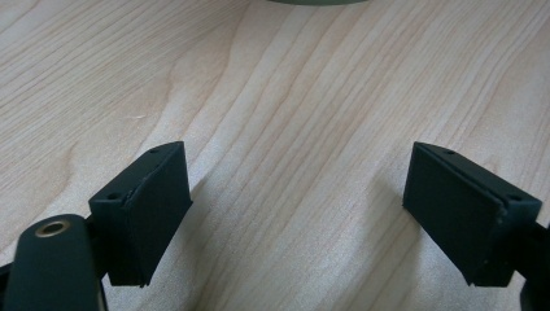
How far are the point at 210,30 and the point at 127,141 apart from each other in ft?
0.226

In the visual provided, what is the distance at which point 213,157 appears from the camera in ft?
0.359

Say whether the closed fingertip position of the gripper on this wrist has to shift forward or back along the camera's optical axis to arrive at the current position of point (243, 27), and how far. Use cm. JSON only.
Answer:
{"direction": "forward", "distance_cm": 2.7}

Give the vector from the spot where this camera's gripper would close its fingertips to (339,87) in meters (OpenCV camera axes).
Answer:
(0.019, -0.038, 0.011)

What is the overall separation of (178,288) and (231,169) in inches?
1.72

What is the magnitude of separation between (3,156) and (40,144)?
1.4 centimetres

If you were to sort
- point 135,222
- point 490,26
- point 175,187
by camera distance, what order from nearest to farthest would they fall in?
point 135,222 → point 175,187 → point 490,26

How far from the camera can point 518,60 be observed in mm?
132

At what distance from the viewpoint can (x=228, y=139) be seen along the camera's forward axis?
0.113m

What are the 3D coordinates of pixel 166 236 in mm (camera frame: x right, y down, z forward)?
(-29, 22, 76)

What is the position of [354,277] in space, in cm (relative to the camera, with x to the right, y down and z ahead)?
(2.6, 3.9, 9.1)

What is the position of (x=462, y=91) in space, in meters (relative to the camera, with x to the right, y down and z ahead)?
(0.083, -0.029, 0.124)

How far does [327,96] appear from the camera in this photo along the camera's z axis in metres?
0.122

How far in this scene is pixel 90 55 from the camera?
5.24 inches

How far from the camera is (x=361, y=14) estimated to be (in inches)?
5.72

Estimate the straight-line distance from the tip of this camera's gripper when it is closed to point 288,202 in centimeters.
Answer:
1.6

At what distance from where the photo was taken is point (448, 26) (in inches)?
5.59

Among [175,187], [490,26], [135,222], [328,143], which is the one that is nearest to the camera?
[135,222]

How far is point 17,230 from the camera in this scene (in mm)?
97

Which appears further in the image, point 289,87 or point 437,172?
point 289,87

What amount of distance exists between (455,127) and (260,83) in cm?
8.4

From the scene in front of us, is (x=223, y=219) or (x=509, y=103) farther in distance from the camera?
(x=509, y=103)

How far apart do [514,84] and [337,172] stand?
9.4 cm

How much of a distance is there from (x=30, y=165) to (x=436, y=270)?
0.152 metres

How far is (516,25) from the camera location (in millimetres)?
143

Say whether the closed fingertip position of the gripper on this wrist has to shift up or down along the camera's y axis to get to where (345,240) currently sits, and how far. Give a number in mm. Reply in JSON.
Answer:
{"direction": "down", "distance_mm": 21}
